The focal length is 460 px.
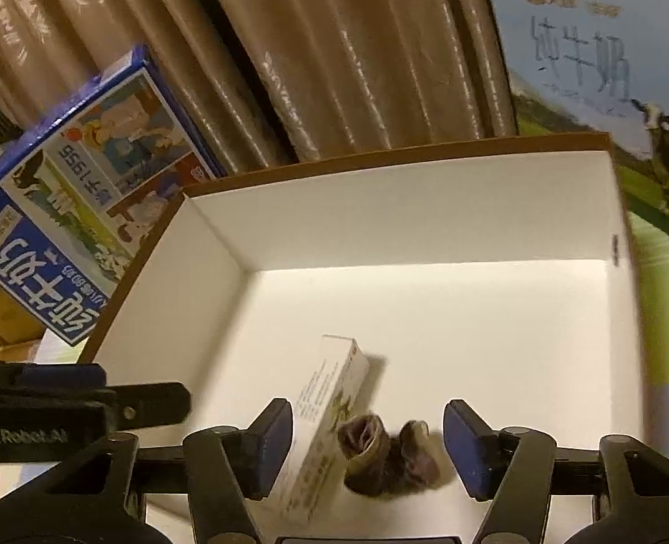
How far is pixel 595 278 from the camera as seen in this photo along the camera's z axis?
30.8 centimetres

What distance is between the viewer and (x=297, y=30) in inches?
48.48

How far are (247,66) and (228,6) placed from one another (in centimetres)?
21.5

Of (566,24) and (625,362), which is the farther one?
(566,24)

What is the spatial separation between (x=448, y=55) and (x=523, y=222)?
1.034 metres

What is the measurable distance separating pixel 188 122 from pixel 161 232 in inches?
4.71

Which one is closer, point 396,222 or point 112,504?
point 112,504

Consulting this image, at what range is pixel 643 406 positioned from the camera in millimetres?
144

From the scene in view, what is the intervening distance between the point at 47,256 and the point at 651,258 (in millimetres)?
569

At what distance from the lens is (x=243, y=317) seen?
43.2 cm

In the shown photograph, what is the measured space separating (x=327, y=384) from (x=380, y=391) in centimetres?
4.7

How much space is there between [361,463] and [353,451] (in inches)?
0.68

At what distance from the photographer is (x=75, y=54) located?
127.8cm

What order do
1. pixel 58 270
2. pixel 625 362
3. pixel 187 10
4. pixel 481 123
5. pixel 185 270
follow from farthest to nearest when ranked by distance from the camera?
pixel 481 123, pixel 187 10, pixel 58 270, pixel 185 270, pixel 625 362

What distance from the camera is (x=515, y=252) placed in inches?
13.31

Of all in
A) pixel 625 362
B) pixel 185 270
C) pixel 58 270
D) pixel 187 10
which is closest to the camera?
pixel 625 362

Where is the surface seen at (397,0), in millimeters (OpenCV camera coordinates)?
(160, -754, 1133)

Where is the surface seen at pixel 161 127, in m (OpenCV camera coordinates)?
(-0.166, -0.138, 0.410)

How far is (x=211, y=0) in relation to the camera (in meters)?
1.168

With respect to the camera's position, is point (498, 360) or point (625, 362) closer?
point (625, 362)

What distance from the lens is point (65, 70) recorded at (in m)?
1.304

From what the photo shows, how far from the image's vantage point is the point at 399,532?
25.3cm

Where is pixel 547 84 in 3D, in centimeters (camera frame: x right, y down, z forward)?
(17.1, -15.7, 33.4)
